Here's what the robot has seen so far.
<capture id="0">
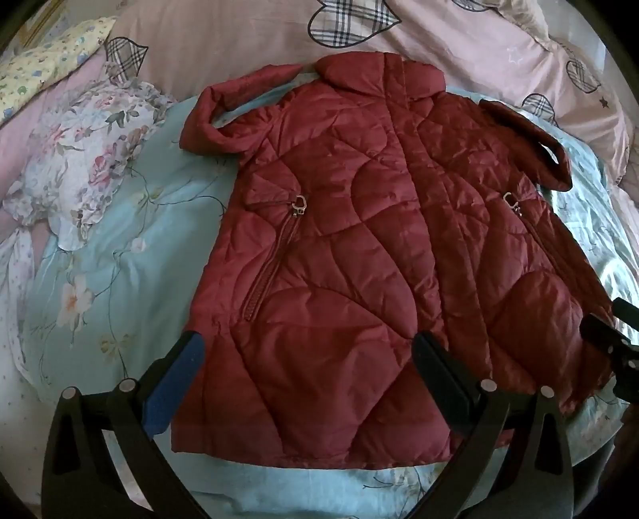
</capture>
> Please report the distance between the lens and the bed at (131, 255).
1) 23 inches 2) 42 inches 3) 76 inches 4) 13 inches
4)
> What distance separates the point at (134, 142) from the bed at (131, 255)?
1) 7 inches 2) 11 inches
2)
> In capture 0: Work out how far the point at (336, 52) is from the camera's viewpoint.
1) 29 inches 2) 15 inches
2)
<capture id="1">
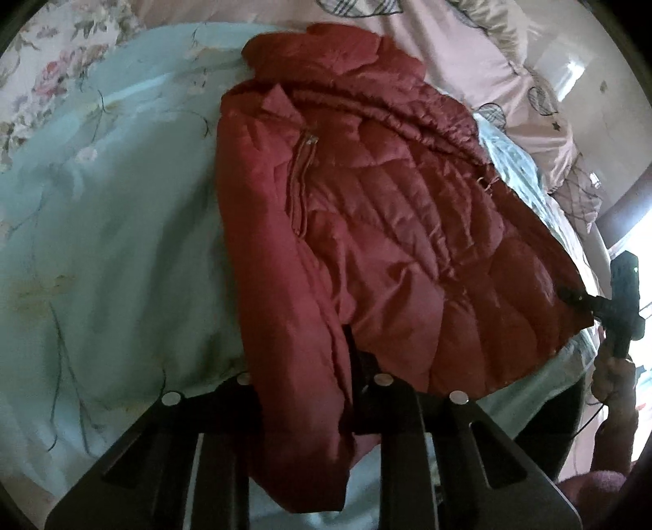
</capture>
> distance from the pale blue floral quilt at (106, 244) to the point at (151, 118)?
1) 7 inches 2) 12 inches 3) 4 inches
1)
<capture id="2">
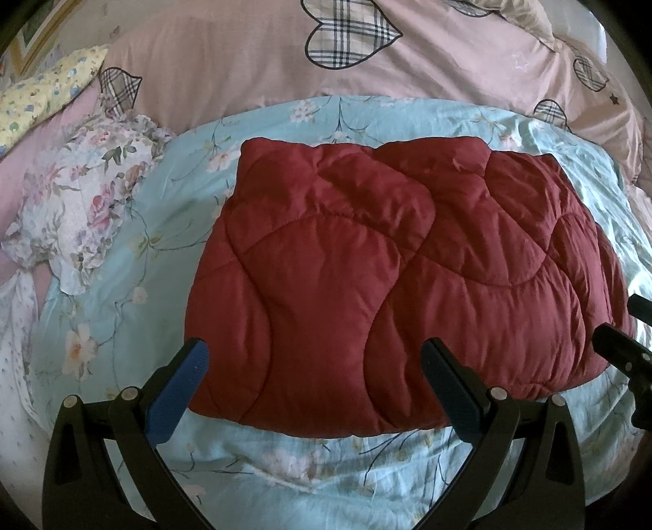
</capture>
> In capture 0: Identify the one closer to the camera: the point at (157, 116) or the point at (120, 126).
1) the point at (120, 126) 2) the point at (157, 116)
1)
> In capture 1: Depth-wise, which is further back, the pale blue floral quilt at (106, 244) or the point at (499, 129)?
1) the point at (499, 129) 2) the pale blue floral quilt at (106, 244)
1)
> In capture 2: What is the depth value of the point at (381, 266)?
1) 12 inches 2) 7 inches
2)
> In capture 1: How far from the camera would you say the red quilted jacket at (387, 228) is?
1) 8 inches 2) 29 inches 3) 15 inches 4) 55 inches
1)
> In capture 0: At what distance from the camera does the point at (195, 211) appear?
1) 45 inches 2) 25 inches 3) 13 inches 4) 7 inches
3)
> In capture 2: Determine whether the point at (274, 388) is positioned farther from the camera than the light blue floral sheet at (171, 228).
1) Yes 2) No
2)
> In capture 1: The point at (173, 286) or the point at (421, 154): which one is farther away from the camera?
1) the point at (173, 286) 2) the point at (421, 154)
2)
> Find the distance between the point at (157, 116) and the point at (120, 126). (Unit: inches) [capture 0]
4 inches.
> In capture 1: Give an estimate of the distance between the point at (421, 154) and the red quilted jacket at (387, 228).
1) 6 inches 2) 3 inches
1)
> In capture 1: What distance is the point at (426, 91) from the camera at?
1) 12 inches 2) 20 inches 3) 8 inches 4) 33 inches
1)
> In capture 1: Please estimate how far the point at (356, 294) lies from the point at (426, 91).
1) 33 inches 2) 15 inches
2)
